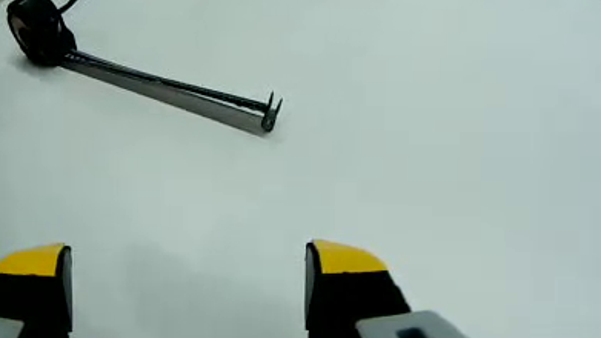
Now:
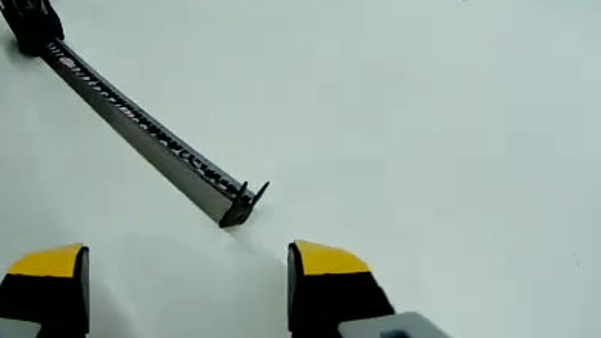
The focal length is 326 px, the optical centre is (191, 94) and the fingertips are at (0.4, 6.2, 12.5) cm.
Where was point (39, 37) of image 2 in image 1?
[55, 50]
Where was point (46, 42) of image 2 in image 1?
[64, 53]
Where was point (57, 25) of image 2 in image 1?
[70, 38]
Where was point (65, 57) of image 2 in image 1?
[86, 63]
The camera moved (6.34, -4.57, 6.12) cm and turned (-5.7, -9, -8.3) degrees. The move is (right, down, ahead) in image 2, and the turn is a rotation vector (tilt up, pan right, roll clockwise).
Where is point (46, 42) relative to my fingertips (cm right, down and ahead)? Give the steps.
In image 1: (64, 53)
Lens distortion: large, but it has little effect on this depth
Corrected for the turn = (64, 53) rotated by (5.7, 9, 8.3) degrees = (127, 8)
Disparity in x = 127 - 46 = 81 px
Pixels from centre = 127 - 191 = -64 px
Depth = (focal length * move right - pixels from centre * move ahead) / disparity = (326 * 6.34 - (-64) * 6.12) / 81 = (2066.84 - (-391.68)) / 81 = 2458.52 / 81 = 30.4 cm
Right of the camera ≈ -14.7 cm
Down from the camera ≈ -5.3 cm
Offset = (right, down, depth) - fingertips = (-14.7, -5.3, 30.4) - (0.4, 6.2, 12.5) = (-15.1, -11.5, 17.9) cm
Between the fingers? no
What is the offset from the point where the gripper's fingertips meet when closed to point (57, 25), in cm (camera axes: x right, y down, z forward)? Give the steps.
In image 1: (70, 38)
Lens distortion: small
Corrected for the turn = (70, 38) rotated by (5.7, 9, 8.3) degrees = (134, -6)
Disparity in x = 134 - 57 = 77 px
Pixels from centre = 134 - 191 = -57 px
Depth = (focal length * move right - pixels from centre * move ahead) / disparity = (326 * 6.34 - (-57) * 6.12) / 77 = (2066.84 - (-348.84)) / 77 = 2415.68 / 77 = 31.4 cm
Right of the camera ≈ -14.0 cm
Down from the camera ≈ -7.3 cm
Offset = (right, down, depth) - fingertips = (-14.0, -7.3, 31.4) - (0.4, 6.2, 12.5) = (-14.4, -13.5, 18.9) cm
Between the fingers? no
